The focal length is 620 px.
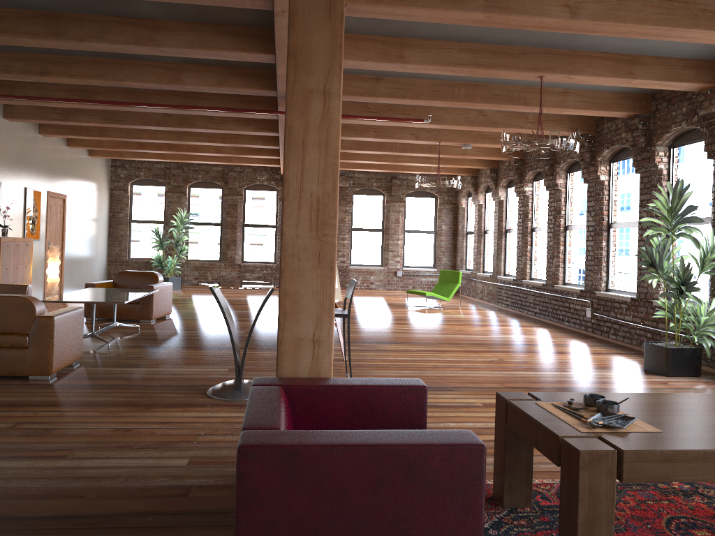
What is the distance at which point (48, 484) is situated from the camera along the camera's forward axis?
3168 mm

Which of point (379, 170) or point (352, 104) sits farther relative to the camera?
point (379, 170)

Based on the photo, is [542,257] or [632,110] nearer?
[632,110]

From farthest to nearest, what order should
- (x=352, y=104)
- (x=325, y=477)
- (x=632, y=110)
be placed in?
(x=352, y=104) > (x=632, y=110) > (x=325, y=477)

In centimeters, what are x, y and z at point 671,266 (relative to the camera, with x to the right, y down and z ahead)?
(358, 31, 706)

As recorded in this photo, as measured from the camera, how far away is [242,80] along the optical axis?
296 inches

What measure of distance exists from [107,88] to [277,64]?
3674mm

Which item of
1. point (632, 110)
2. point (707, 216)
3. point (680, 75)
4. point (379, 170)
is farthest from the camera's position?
point (379, 170)

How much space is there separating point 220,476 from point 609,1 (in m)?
4.52

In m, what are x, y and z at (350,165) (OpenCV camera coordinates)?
(-0.16, -1.79, 15.04)

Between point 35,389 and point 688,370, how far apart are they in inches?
248

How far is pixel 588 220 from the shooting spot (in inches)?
384

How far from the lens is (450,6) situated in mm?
4805

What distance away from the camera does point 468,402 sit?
16.9 ft

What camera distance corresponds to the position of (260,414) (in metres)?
2.44

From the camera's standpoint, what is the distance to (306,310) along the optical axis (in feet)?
10.5

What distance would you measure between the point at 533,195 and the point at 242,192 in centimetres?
782

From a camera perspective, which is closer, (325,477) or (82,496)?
(325,477)

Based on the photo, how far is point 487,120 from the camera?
9.39 m

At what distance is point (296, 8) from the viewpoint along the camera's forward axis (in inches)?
126

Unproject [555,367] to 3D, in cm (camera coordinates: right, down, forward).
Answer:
(218, 141, 682)

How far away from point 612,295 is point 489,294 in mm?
5415

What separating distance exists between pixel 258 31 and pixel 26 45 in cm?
227
